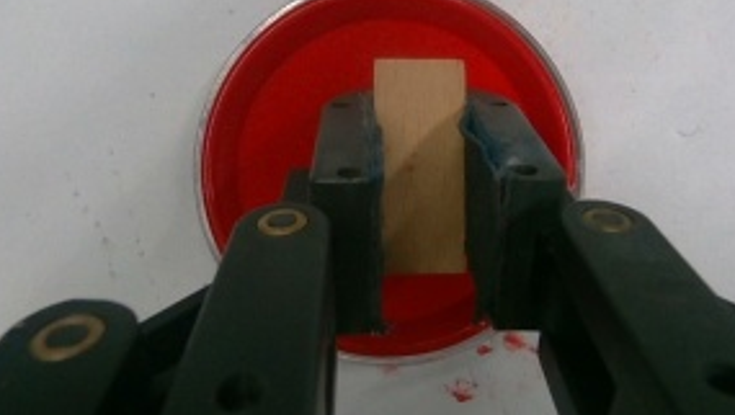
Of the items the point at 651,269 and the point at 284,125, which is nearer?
the point at 651,269

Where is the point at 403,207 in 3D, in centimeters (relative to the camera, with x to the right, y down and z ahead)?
(0.7, 0.0, 10.3)

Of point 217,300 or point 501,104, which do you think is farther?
point 501,104

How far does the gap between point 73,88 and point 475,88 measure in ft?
0.312

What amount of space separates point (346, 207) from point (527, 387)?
72 mm

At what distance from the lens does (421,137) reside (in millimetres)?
102

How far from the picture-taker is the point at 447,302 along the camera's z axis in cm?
11.1

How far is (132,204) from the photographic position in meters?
0.133

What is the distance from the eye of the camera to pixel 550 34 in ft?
0.402

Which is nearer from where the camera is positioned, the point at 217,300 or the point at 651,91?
the point at 217,300

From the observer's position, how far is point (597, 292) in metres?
0.065

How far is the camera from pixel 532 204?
80 millimetres

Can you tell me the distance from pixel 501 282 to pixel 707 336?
3.2 centimetres

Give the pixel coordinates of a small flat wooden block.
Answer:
[421, 155]

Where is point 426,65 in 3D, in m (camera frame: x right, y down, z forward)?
(0.011, -0.027, 0.103)

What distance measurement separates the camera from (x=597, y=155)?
0.123 m

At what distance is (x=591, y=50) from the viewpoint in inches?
4.80
